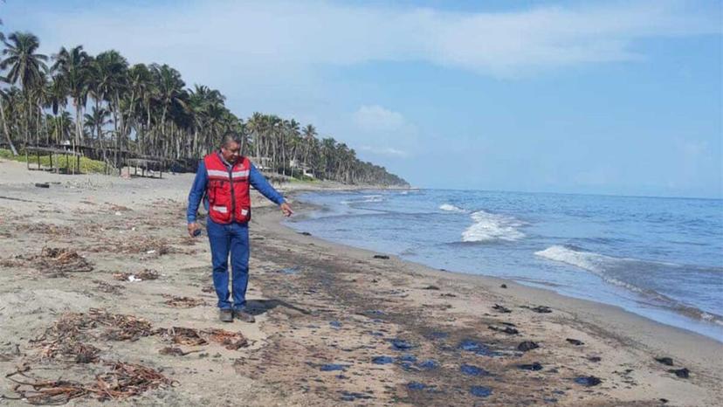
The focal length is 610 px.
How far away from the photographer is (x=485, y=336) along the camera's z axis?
7.12m

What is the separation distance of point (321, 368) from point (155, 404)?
1520 mm

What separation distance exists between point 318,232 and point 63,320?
62.3 ft

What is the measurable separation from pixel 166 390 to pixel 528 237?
25.2 meters

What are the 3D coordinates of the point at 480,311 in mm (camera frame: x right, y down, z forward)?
(1737, 1572, 8930)

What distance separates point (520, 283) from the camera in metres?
13.7

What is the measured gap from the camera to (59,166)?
48.8 m

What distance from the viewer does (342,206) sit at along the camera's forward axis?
51156 millimetres

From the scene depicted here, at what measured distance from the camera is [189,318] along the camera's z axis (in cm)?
627

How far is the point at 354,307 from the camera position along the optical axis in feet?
26.7

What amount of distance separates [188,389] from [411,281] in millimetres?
7558

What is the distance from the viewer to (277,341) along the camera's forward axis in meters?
5.79

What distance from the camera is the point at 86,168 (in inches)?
2002

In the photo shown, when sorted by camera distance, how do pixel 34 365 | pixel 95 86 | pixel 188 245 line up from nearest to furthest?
pixel 34 365 < pixel 188 245 < pixel 95 86

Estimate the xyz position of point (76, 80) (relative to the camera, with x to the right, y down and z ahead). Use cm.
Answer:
(-2952, -1270, 6344)

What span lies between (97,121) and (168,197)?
161 feet

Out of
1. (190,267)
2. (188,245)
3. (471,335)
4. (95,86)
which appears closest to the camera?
(471,335)

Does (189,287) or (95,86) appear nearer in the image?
(189,287)

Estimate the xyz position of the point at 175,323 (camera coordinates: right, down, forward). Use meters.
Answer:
(-1.81, 1.17, 5.98)

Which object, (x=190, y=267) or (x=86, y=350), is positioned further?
(x=190, y=267)

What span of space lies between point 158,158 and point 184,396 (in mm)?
62657

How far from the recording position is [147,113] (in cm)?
7806

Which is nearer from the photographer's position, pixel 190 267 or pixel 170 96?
pixel 190 267
